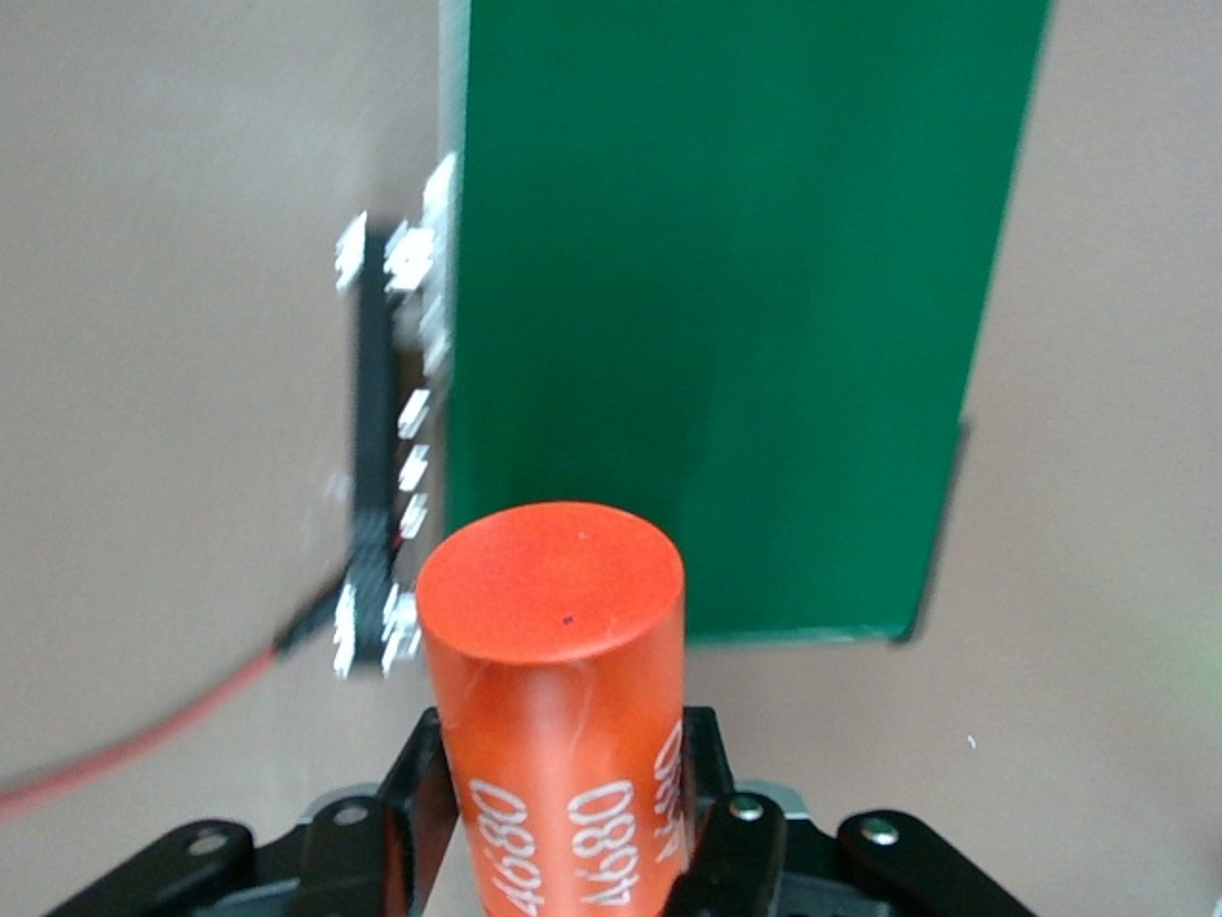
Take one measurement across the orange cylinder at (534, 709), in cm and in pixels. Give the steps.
True size ≈ 4.1 cm
Edges: (439, 711), (680, 708)
Apparent size = sqrt((680 - 439)^2 + (711 - 708)^2) = 241 px
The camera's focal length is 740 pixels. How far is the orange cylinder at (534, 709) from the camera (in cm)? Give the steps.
Depth = focal length * true size / apparent size = 740 * 4.1 / 241 = 12.6 cm
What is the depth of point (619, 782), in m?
0.124
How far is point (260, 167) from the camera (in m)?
0.222
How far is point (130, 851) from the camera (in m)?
0.280
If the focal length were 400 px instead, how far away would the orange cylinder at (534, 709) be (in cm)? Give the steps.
Depth = focal length * true size / apparent size = 400 * 4.1 / 241 = 6.8 cm
